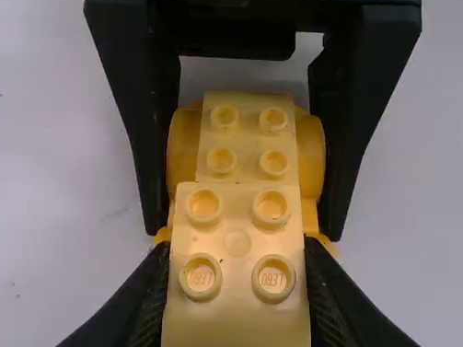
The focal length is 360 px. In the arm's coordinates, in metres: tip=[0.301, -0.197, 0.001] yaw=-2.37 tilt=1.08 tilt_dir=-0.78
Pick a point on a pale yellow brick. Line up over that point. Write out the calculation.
Pale yellow brick: pixel (237, 310)
Spot straight below the gripper: (237, 260)
Gap right in the image ≈ -0.001 m
Gap up in the image ≈ -0.013 m
Image right, in the arm's axes = (cos(yaw), sin(yaw)) = (cos(-2.37), sin(-2.37)) = (-0.717, -0.697)
Image up, in the arm's axes = (-sin(yaw), cos(yaw)) = (0.697, -0.717)
Move = gap right × image right + gap up × image up = -0.001 × (-0.717, -0.697) + (-0.013) × (0.697, -0.717) = (-0.008, 0.010) m
Goal = tip + move = (0.301, -0.197) + (-0.008, 0.010) = (0.293, -0.187) m
Distance to move = √((-0.008)² + 0.010²) = 0.013 m
Lined up to begin with (within 0.02 m)? 0.013 < 0.02, so yes
